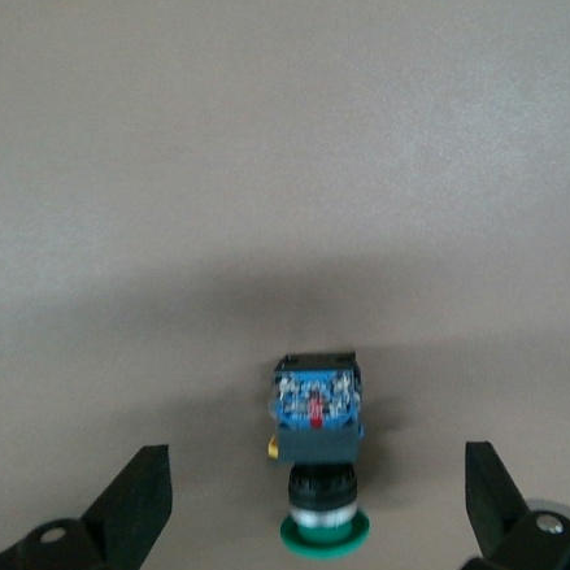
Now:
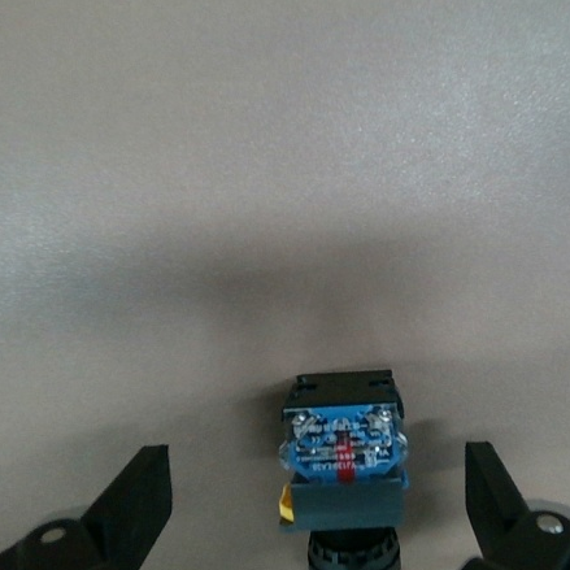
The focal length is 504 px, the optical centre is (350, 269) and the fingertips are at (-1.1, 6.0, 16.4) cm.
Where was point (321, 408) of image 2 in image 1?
[300, 372]
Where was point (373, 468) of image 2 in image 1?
[335, 418]
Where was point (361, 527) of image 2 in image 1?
[327, 463]
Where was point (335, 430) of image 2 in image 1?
[309, 389]
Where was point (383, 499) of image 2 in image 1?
[343, 442]
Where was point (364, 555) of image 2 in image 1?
[328, 482]
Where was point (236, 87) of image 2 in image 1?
[247, 143]
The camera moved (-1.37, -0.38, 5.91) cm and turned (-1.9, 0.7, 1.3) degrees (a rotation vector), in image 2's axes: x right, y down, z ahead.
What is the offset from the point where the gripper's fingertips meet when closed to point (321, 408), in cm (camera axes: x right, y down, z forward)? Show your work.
In image 1: (300, 372)
Lens distortion: small
Corrected for the turn = (300, 372) rotated by (1.9, -0.7, -1.3) degrees = (296, 356)
Shift in y = 356 − 408 = -52 px
Pixels from centre = 356 − 269 = 87 px
Depth = (focal length × move down − pixels from centre × move ahead) / shift = (504 × (-0.38) − 87 × 5.91) / (-52) = (-191.52 − 514.17) / (-52) = -705.69 / (-52) = 13.6 cm
Right of the camera = (x − centre x) × depth / focal length = (321 − 350) × 13.6 / 504 = -0.8 cm
Down from the camera = (y − centre y) × depth / focal length = (408 − 269) × 13.6 / 504 = 3.8 cm
From the fingertips = (right, down, depth) − fingertips = (-0.8, 3.8, 13.6) − (-1.1, 6.0, 16.4) = (0.3, -2.2, -2.8) cm
Would closing now pinch that exact spot? no
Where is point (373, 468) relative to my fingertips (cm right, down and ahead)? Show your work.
In image 1: (335, 418)
Lens distortion: small
Corrected for the turn = (335, 418) rotated by (1.9, -0.7, -1.3) degrees = (332, 400)
Shift in y = 400 − 468 = -68 px
Pixels from centre = 400 − 269 = 131 px
Depth = (focal length × move down − pixels from centre × move ahead) / shift = (504 × (-0.38) − 131 × 5.91) / (-68) = (-191.52 − 774.21) / (-68) = -965.73 / (-68) = 14.2 cm
Right of the camera = (x − centre x) × depth / focal length = (373 − 350) × 14.2 / 504 = 0.6 cm
Down from the camera = (y − centre y) × depth / focal length = (468 − 269) × 14.2 / 504 = 5.6 cm
From the fingertips = (right, down, depth) − fingertips = (0.6, 5.6, 14.2) − (-1.1, 6.0, 16.4) = (1.7, -0.4, -2.2) cm
Would closing now pinch that exact spot? yes
